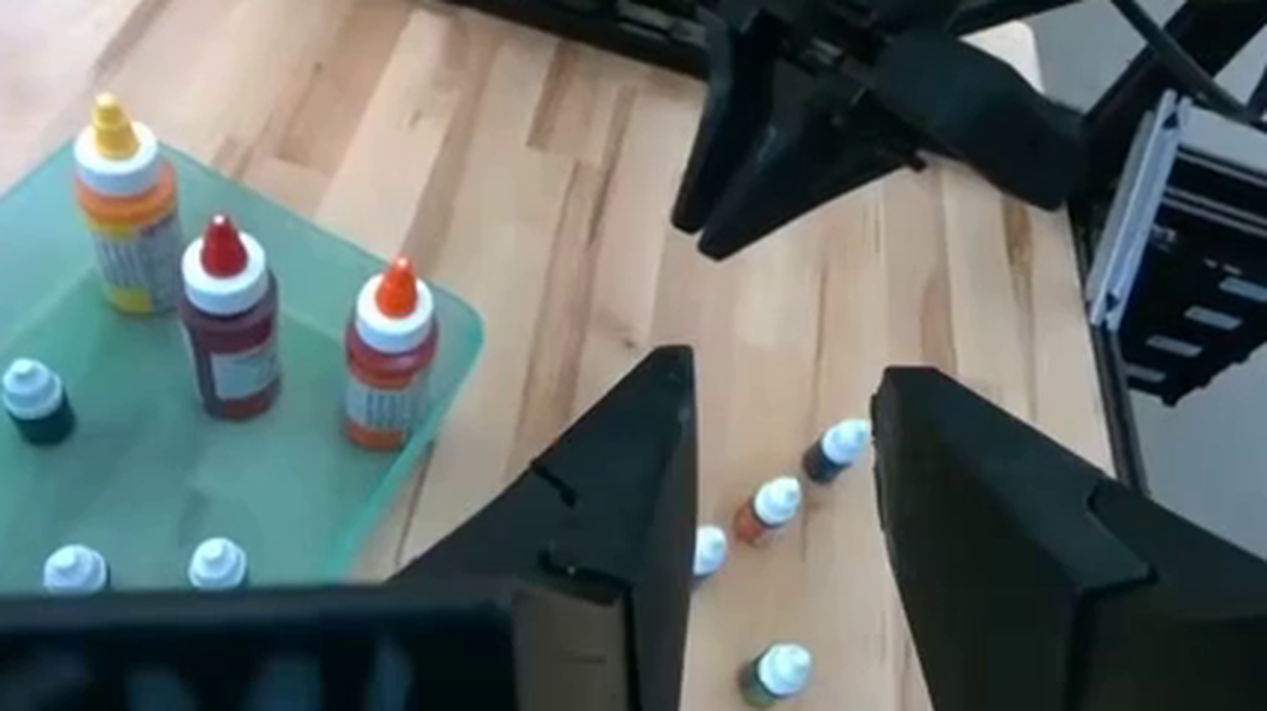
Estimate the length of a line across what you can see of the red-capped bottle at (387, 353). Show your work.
Physical size ~ 3.0 cm
Opposite edges: (348, 352), (432, 355)
Size in pixels = sqrt((432 - 348)**2 + (355 - 352)**2) = 84 px
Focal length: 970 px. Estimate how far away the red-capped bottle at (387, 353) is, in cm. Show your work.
Depth = focal length * physical size / size in pixels = 970 * 3.0 / 84 = 34.6 cm
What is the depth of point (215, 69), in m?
0.505
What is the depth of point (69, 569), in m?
0.315
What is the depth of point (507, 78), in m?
0.568
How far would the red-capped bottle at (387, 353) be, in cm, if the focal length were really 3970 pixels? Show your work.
Depth = focal length * physical size / size in pixels = 3970 * 3.0 / 84 = 141.8 cm
